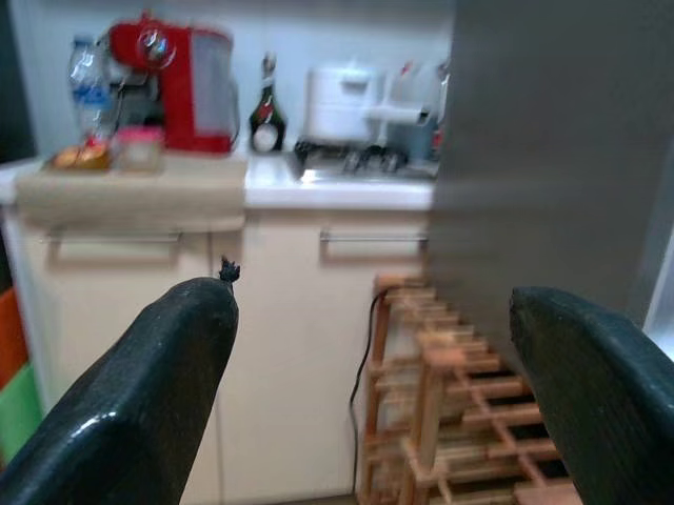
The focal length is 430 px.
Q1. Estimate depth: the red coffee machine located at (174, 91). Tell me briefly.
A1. It's 35.8 inches away.

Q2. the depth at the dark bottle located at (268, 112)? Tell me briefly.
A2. Somewhere near 41.4 inches.

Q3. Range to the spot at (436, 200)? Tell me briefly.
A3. The spot at (436, 200) sits about 28.1 inches away.

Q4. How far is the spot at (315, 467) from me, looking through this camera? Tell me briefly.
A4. The depth is 36.0 inches.

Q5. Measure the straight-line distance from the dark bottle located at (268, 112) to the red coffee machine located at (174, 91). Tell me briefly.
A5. I get 9.0 inches.

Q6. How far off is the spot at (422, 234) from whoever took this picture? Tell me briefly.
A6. I'd say 30.0 inches.

